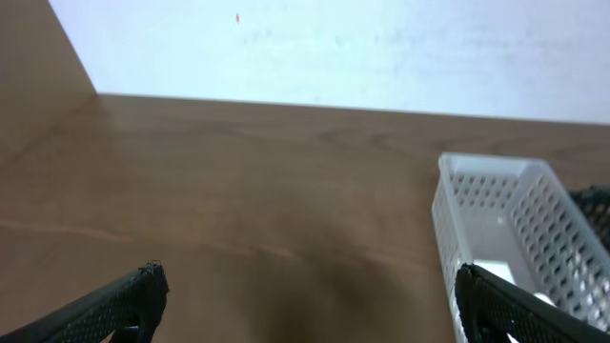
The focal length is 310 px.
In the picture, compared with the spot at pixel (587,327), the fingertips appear higher.
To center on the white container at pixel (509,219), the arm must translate right.
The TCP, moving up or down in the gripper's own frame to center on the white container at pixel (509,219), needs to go 6.5 inches down.
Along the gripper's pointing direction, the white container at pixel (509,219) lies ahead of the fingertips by 10.7 inches.
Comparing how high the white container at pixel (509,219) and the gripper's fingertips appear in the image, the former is higher.
